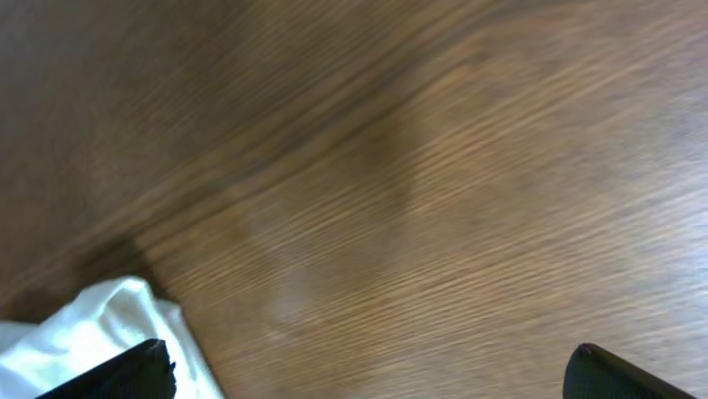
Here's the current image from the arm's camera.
Q1. Camera-to-white T-shirt at (79, 334) range?
A1. 8.6 inches.

Q2. Camera-to-surface at (211, 69) range?
A2. 7.7 inches.

Q3. Camera-to-surface at (360, 347) range?
A3. 8.1 inches.

Q4. Camera-to-surface at (504, 283) range?
A4. 6.8 inches.

